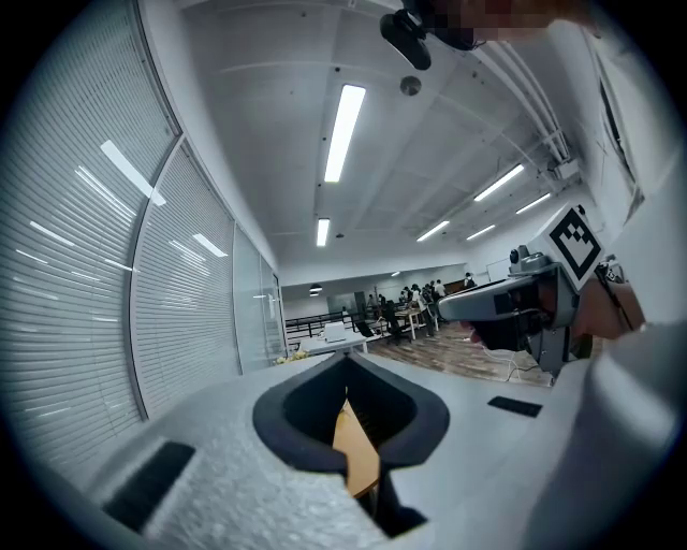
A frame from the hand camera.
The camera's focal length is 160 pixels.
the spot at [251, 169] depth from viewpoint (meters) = 2.3
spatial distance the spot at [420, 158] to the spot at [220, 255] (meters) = 3.7
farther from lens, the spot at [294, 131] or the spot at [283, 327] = spot at [283, 327]
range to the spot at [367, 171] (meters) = 3.0
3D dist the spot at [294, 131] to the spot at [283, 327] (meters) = 4.6
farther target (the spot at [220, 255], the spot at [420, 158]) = spot at [420, 158]
